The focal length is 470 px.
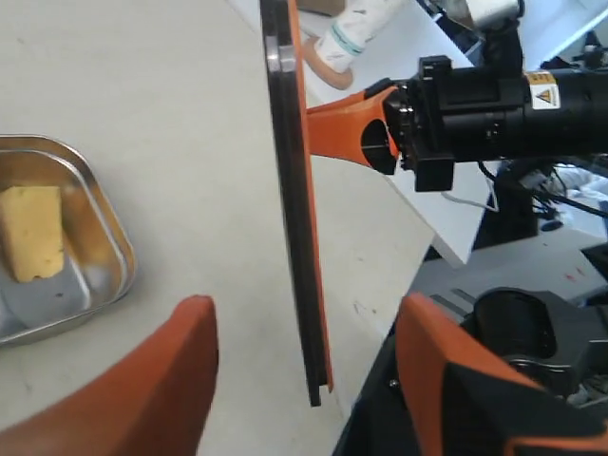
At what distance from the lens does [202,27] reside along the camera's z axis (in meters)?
0.720

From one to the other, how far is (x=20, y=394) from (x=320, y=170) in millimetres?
487

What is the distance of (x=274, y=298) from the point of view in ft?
1.593

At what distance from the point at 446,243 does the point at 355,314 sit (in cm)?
32.5

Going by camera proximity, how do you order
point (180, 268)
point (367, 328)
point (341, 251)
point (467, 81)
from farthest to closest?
point (341, 251) > point (367, 328) > point (180, 268) > point (467, 81)

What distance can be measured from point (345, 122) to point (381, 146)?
0.097 feet

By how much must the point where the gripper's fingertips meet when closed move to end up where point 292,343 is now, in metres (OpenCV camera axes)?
(-0.012, 0.104, 0.347)

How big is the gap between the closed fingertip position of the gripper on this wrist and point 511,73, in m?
0.227

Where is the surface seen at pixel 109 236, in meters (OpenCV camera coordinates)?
(-0.147, 0.022, 0.358)

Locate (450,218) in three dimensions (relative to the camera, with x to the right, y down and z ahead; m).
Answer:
(0.278, 0.022, 0.880)

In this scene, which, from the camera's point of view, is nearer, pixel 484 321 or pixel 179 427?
pixel 179 427

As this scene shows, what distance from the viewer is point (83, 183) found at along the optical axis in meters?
0.366

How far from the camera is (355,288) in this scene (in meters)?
0.587

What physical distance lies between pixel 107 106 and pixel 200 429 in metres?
0.458

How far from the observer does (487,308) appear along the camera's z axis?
460mm

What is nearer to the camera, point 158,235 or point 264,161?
point 158,235

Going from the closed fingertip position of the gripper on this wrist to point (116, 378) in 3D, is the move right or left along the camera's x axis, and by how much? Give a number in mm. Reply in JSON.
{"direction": "left", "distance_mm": 33}

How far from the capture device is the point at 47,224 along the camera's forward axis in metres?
0.354

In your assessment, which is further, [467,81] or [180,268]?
[180,268]

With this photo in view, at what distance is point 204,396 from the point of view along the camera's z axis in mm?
105

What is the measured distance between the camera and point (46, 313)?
338mm

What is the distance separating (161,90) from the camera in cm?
56.8

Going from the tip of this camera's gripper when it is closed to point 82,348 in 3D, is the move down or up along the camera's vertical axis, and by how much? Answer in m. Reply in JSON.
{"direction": "down", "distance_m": 0.070}

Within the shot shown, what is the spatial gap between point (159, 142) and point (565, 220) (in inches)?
48.36

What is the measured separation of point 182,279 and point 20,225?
5.48 inches

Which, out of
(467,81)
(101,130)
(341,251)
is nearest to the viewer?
(467,81)

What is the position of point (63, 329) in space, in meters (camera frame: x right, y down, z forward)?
(-0.166, 0.085, 0.328)
